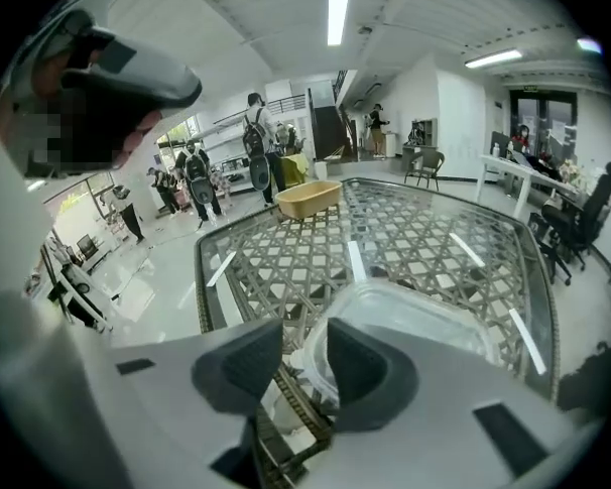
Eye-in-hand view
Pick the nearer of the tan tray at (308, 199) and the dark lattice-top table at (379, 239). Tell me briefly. The dark lattice-top table, it seems.
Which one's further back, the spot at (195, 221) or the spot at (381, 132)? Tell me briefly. The spot at (381, 132), by depth.
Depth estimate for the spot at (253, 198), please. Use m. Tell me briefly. 3.15 m, roughly.
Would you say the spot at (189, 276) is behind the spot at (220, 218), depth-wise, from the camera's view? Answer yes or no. no
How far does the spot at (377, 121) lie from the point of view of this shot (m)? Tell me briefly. Depth: 3.57 m.
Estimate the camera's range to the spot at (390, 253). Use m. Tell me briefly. Around 0.22 m.
